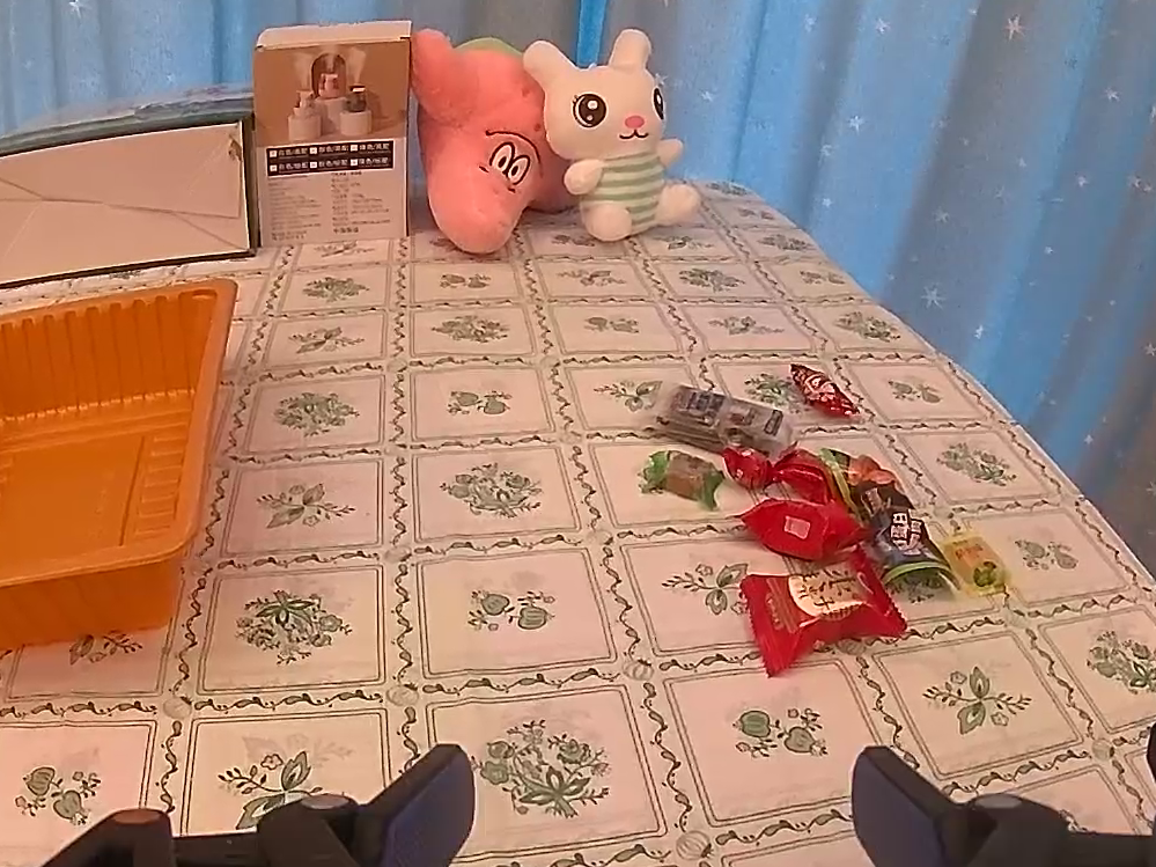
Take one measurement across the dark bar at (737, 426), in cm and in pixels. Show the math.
Real size ≈ 8.5 cm
Opposite edges: (652, 404), (792, 441)
Size in the image = √((792 − 652)² + (441 − 404)²) = 145 px
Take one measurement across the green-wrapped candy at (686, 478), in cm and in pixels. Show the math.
Real size ≈ 4.5 cm
Opposite edges: (643, 465), (720, 488)
Size in the image = √((720 − 643)² + (488 − 465)²) = 80 px
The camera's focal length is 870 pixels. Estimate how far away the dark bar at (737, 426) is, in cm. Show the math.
Distance from the camera = focal length × real size / size in the image = 870 × 8.5 / 145 = 51.0 cm
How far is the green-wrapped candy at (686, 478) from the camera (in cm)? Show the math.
Distance from the camera = focal length × real size / size in the image = 870 × 4.5 / 80 = 48.9 cm
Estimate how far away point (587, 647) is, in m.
0.379
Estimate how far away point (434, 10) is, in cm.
80.1
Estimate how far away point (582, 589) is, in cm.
40.6
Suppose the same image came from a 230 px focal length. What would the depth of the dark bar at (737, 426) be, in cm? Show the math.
Distance from the camera = focal length × real size / size in the image = 230 × 8.5 / 145 = 13.5 cm
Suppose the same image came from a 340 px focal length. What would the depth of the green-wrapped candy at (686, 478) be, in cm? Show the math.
Distance from the camera = focal length × real size / size in the image = 340 × 4.5 / 80 = 19.1 cm
